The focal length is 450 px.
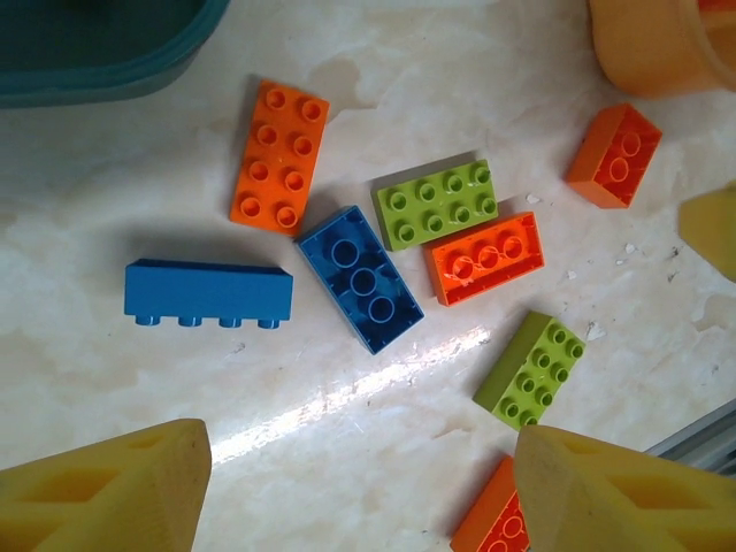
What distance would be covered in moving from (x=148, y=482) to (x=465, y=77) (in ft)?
0.762

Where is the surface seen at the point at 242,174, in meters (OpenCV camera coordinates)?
(-0.052, -0.046, 0.197)

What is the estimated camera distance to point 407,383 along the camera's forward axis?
0.247 meters

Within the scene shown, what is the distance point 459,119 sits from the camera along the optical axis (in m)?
0.237

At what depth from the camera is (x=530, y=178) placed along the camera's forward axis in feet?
0.839

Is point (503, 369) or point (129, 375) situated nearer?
point (129, 375)

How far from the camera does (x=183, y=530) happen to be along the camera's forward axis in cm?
8.2

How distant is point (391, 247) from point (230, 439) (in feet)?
0.403

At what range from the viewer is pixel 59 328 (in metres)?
0.191

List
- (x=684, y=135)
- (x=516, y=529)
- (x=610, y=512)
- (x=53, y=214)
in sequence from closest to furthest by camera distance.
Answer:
(x=610, y=512) < (x=53, y=214) < (x=516, y=529) < (x=684, y=135)

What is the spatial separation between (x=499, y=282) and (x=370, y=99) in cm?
11.5

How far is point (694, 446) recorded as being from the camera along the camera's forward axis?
0.330 meters

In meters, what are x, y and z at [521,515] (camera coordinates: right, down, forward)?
(0.092, 0.135, 0.256)

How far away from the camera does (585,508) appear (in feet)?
0.219

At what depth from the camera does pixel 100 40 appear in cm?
18.0

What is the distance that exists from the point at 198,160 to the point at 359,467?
0.176 m

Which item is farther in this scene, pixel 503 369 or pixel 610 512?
pixel 503 369
